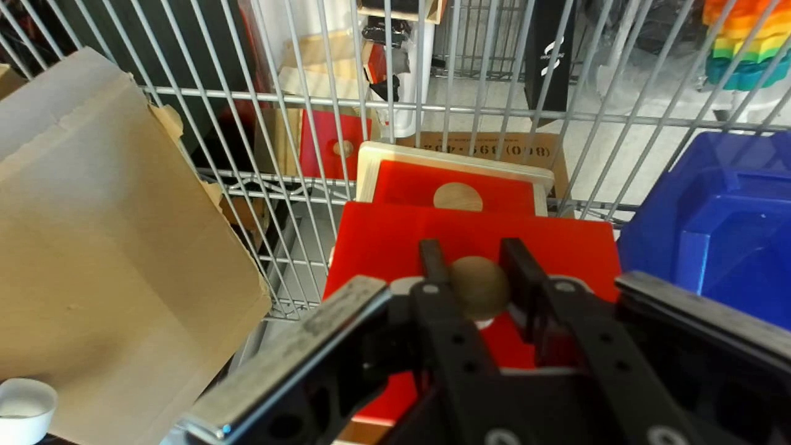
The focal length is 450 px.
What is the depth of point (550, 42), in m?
0.770
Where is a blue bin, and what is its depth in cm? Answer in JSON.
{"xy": [707, 232], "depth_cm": 25.3}
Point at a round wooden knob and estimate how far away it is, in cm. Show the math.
Location: (457, 196)
Endpoints: (435, 194), (481, 198)
Size in pixels = √((481 - 435)² + (198 - 194)²) = 46 px
Real size ≈ 3.1 cm
Distance from the camera = focal length · real size / size in pixels = 450 · 3.1 / 46 = 30.3 cm
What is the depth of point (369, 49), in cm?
72.2
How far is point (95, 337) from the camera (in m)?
0.370
